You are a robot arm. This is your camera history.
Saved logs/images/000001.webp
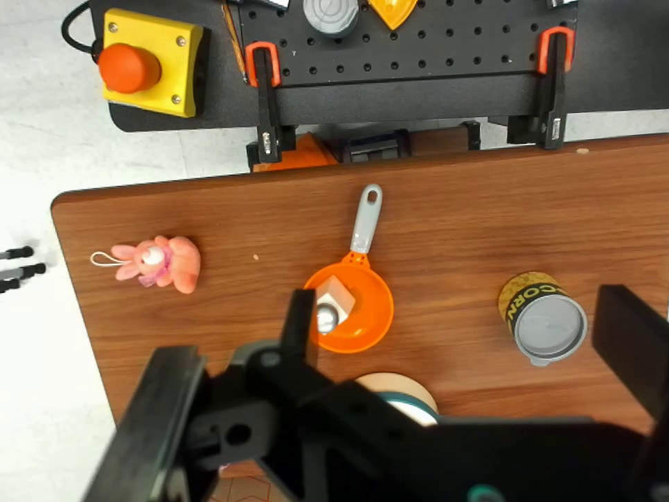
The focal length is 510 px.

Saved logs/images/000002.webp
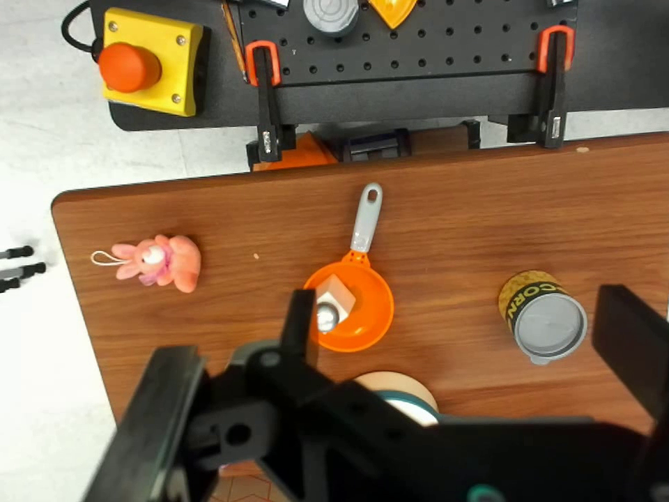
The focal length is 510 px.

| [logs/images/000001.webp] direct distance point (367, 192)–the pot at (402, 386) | 0.204 metres |
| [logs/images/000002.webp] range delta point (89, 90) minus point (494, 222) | 0.718 metres |
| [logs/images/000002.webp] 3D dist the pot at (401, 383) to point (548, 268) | 0.186 metres |
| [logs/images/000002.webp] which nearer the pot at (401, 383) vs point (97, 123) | the pot at (401, 383) |
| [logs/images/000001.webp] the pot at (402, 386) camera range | 0.515 metres |
